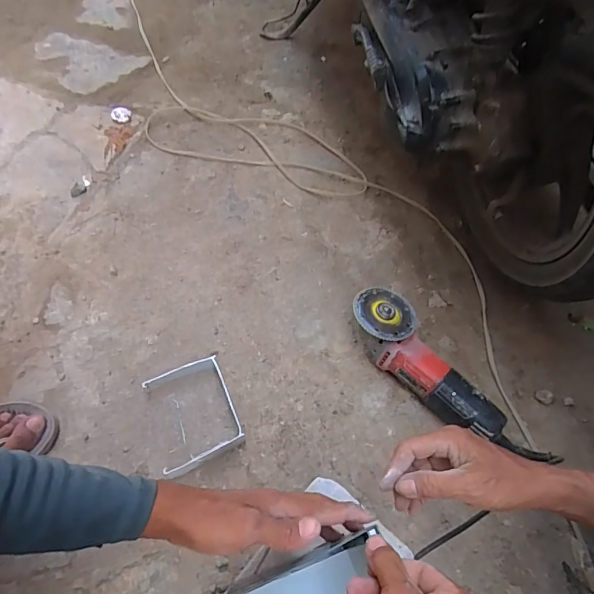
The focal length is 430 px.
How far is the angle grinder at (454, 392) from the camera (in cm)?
62.4
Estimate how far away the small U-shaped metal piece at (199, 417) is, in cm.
60.0
